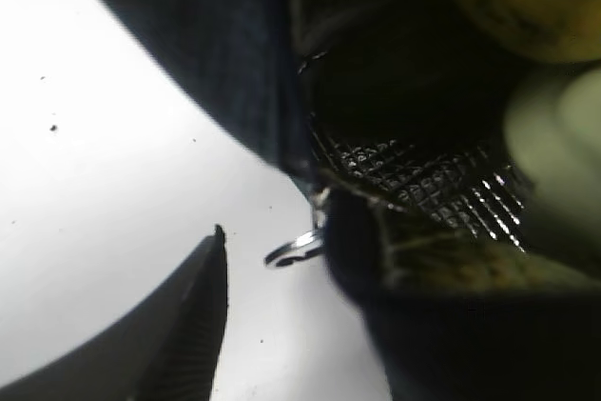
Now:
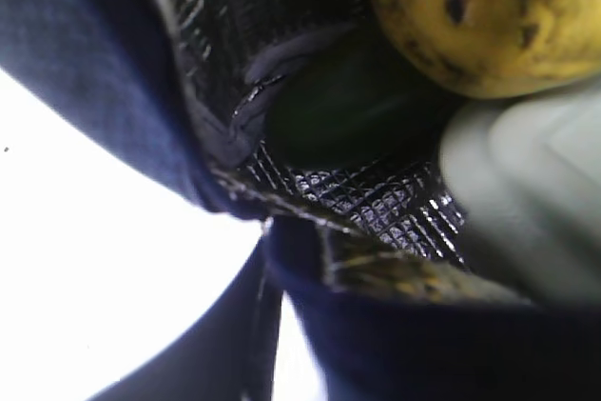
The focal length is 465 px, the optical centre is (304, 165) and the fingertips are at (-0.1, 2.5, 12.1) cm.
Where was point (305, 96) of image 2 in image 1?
[355, 69]
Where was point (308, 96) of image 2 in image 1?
[358, 69]
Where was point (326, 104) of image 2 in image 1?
[377, 76]
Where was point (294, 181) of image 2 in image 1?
[340, 157]
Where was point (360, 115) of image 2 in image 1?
[414, 87]
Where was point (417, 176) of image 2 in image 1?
[470, 155]
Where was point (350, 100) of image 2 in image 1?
[403, 72]
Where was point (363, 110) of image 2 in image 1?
[417, 81]
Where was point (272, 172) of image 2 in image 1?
[318, 148]
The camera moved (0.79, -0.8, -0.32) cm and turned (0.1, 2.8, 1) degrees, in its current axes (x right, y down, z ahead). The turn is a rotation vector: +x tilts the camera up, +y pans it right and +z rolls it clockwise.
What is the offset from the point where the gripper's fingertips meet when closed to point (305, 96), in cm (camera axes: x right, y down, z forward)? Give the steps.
Match in image 1: (355, 69)
Lens distortion: small
Without the rotation = (355, 69) rotated by (-0.1, -2.8, -1) degrees = (330, 70)
Shift in y = 70 − 96 = -26 px
Pixels from centre = 70 − 165 = -95 px
Depth = (focal length × move down − pixels from centre × move ahead) ÷ shift = (465 × (-0.8) − (-95) × (-0.32)) ÷ (-26) = (-372 − 30.4) ÷ (-26) = -402.4 ÷ (-26) = 15.5 cm
Right of the camera = (x − centre x) × depth ÷ focal length = (305 − 304) × 15.5 ÷ 465 = 0.0 cm
Down from the camera = (y − centre y) × depth ÷ focal length = (96 − 165) × 15.5 ÷ 465 = -2.3 cm
Offset = (right, down, depth) − fingertips = (0.0, -2.3, 15.5) − (-0.1, 2.5, 12.1) = (0.1, -4.8, 3.4) cm
Between the fingers? no
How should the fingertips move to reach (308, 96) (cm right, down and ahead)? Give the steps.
Match in image 1: (358, 69)
Lens distortion: small
Without the rotation = (358, 69) rotated by (-0.1, -2.8, -1) degrees = (333, 70)
Shift in y = 70 − 96 = -26 px
Pixels from centre = 70 − 165 = -95 px
Depth = (focal length × move down − pixels from centre × move ahead) ÷ shift = (465 × (-0.8) − (-95) × (-0.32)) ÷ (-26) = (-372 − 30.4) ÷ (-26) = -402.4 ÷ (-26) = 15.5 cm
Right of the camera = (x − centre x) × depth ÷ focal length = (308 − 304) × 15.5 ÷ 465 = 0.1 cm
Down from the camera = (y − centre y) × depth ÷ focal length = (96 − 165) × 15.5 ÷ 465 = -2.3 cm
Offset = (right, down, depth) − fingertips = (0.1, -2.3, 15.5) − (-0.1, 2.5, 12.1) = (0.2, -4.8, 3.4) cm
Between the fingers? no
